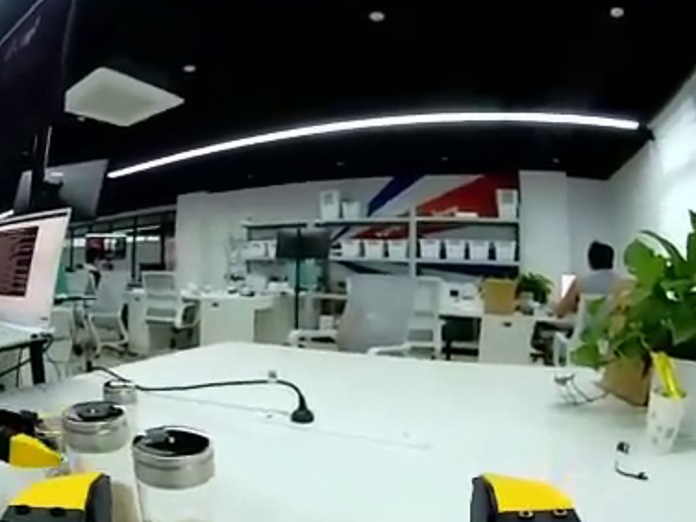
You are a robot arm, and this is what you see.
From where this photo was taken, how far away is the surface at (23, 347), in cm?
52.8 cm
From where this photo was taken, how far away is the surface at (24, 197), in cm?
153.5 cm
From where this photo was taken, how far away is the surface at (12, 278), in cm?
62.4 cm
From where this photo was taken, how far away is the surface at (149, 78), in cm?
274.5 cm
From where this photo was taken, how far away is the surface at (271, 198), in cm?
576.2 cm
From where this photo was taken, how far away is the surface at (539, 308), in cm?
278.7 cm
